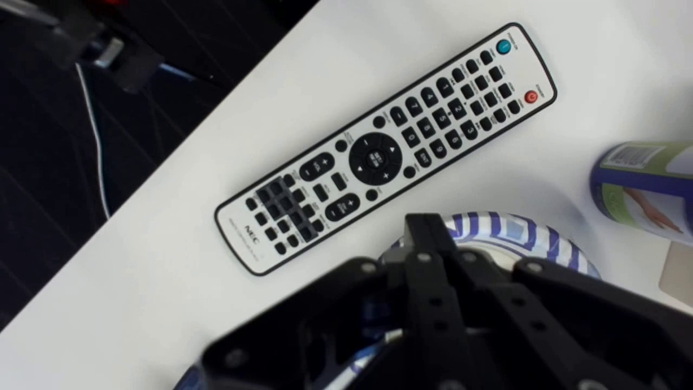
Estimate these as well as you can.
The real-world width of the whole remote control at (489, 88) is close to 2 inches.
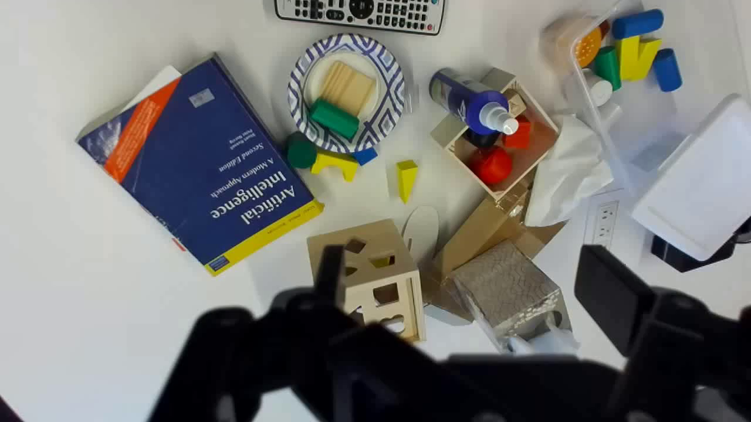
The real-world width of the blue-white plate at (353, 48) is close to 6 inches.
